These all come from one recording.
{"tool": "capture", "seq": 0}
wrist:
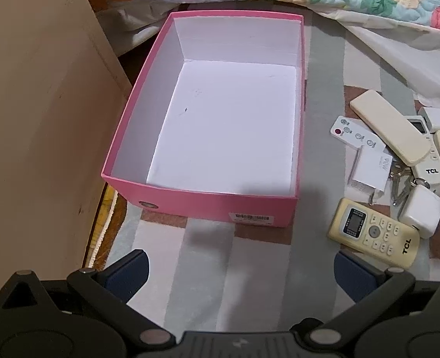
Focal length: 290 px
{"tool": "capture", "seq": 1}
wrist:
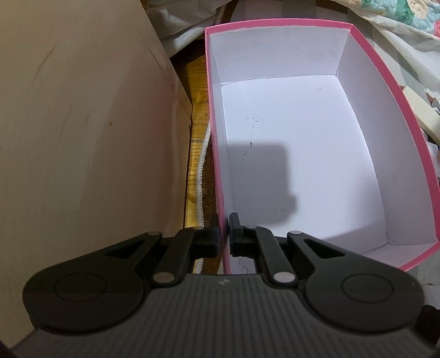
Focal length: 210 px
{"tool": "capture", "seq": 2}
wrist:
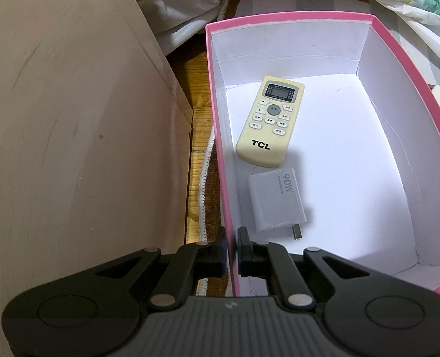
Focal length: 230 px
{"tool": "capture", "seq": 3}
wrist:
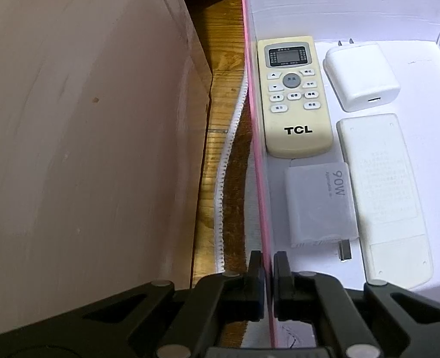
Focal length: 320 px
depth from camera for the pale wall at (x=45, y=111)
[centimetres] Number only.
9.6

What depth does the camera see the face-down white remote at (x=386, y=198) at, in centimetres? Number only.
19.8

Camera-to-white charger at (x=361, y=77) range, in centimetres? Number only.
23.7

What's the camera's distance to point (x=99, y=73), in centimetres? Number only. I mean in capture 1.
10.1

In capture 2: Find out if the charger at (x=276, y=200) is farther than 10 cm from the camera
yep

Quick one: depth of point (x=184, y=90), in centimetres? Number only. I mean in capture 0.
45.3

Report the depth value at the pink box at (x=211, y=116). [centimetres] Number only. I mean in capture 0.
42.5

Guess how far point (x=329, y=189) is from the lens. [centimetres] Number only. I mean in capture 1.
21.7

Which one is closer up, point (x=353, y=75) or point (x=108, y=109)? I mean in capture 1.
point (x=108, y=109)

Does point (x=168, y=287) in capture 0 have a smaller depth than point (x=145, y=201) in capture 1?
nope

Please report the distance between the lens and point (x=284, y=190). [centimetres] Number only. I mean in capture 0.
36.6

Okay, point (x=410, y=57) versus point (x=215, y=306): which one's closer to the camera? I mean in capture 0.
point (x=215, y=306)

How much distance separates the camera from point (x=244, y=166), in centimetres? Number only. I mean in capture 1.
23.6

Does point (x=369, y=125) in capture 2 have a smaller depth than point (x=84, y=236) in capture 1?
nope

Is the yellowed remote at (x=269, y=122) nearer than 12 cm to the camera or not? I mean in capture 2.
nope

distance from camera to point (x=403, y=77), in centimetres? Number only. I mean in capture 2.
16.9

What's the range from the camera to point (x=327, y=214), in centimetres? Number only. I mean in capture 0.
34.6

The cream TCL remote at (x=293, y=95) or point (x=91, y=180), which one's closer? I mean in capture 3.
point (x=91, y=180)

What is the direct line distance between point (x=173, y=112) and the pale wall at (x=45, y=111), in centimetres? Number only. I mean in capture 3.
11.9

